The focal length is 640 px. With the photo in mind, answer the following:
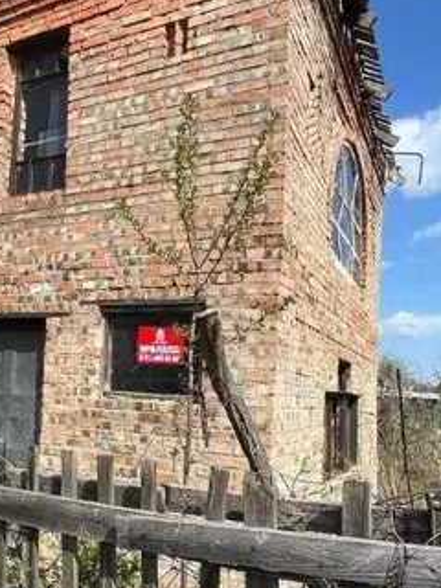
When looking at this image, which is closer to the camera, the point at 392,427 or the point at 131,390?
the point at 131,390

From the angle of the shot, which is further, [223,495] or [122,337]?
[122,337]

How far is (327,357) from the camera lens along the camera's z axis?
274 inches

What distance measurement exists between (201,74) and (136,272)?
1.77 meters

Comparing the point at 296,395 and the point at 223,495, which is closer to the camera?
the point at 223,495

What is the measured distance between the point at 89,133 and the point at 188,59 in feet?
3.72

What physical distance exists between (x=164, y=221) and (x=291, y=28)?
71.4 inches

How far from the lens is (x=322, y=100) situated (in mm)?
6683

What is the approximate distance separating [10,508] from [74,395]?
11.4ft

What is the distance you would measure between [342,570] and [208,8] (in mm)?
5168

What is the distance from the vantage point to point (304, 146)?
590 centimetres

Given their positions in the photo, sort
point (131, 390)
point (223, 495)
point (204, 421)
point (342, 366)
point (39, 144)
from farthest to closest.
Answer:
point (342, 366), point (39, 144), point (131, 390), point (204, 421), point (223, 495)

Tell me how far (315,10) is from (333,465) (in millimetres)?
4680

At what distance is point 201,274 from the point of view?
210 inches

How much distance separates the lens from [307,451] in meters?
5.99

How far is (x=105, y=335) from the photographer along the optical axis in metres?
5.71

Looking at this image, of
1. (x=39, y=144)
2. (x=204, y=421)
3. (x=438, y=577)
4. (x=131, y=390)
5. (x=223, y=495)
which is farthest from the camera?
(x=39, y=144)

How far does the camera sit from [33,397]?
6.11 m

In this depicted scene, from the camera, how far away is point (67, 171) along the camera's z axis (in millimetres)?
6151

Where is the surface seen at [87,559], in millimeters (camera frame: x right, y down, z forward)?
(-580, 1155, 2664)

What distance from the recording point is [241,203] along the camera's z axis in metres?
5.24

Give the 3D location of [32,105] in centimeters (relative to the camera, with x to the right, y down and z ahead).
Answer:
(-207, -204, 691)

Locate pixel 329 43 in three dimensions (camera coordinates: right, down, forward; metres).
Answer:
(1.04, -2.50, 6.94)
